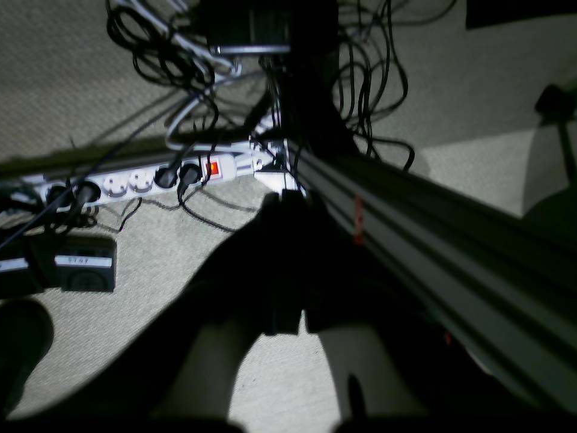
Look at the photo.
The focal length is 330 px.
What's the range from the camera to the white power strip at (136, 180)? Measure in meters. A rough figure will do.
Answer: 0.58 meters
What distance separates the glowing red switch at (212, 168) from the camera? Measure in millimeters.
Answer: 613 millimeters
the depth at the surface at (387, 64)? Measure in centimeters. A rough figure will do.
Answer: 66 centimeters
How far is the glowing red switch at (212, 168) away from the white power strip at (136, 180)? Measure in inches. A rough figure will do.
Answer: 5 inches
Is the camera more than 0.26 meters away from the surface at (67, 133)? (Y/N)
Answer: Y
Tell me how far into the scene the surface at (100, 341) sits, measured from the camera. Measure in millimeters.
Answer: 810 millimeters
